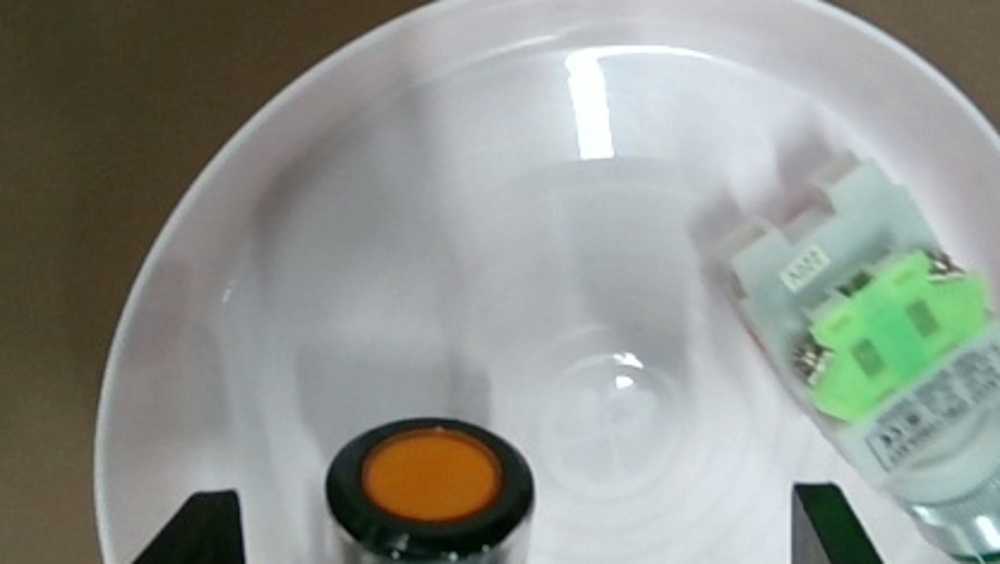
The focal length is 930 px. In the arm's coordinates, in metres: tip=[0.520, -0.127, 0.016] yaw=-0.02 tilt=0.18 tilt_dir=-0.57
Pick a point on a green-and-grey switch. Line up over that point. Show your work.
Green-and-grey switch: pixel (888, 356)
Spot straight below the gripper: (517, 502)
Gap right in the picture ≈ 0.065 m
Gap up in the picture ≈ 0.025 m
Picture right, in the arm's axes = (cos(yaw), sin(yaw)) = (cos(-0.02), sin(-0.02)) = (1.000, -0.020)
Picture up, in the arm's axes = (-sin(yaw), cos(yaw)) = (0.020, 1.000)
Move = gap right * picture right + gap up * picture up = 0.065 * (1.000, -0.020) + 0.025 * (0.020, 1.000) = (0.066, 0.024) m
Target = tip + move = (0.520, -0.127) + (0.066, 0.024) = (0.586, -0.103) m
Distance to move = sqrt(0.066^2 + 0.024^2) = 0.070 m
Lined up already (within 0.02 m)? 0.070 >= 0.02, so no
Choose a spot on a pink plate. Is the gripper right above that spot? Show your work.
Pink plate: pixel (526, 138)
Spot straight below the gripper: (517, 502)
Gap right in the picture ≈ 0.005 m
Gap up in the picture ≈ 0.062 m
Picture right, in the arm's axes = (cos(yaw), sin(yaw)) = (cos(-0.02), sin(-0.02)) = (1.000, -0.020)
Picture up, in the arm's axes = (-sin(yaw), cos(yaw)) = (0.020, 1.000)
Move = gap right * picture right + gap up * picture up = 0.005 * (1.000, -0.020) + 0.062 * (0.020, 1.000) = (0.006, 0.062) m
Target = tip + move = (0.520, -0.127) + (0.006, 0.062) = (0.526, -0.065) m
Distance to move = sqrt(0.006^2 + 0.062^2) = 0.062 m
Lined up (within 0.02 m)? 0.062 >= 0.02, so no
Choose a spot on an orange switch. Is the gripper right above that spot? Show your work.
Orange switch: pixel (430, 510)
Spot straight below the gripper: (517, 502)
Gap right in the picture ≈ -0.015 m
Gap up in the picture ≈ 0.008 m
Picture right, in the arm's axes = (cos(yaw), sin(yaw)) = (cos(-0.02), sin(-0.02)) = (1.000, -0.020)
Picture up, in the arm's axes = (-sin(yaw), cos(yaw)) = (0.020, 1.000)
Move = gap right * picture right + gap up * picture up = -0.015 * (1.000, -0.020) + 0.008 * (0.020, 1.000) = (-0.015, 0.008) m
Target = tip + move = (0.520, -0.127) + (-0.015, 0.008) = (0.505, -0.119) m
Distance to move = sqrt((-0.015)^2 + 0.008^2) = 0.017 m
Lined up (within 0.02 m)? 0.017 < 0.02, so yes
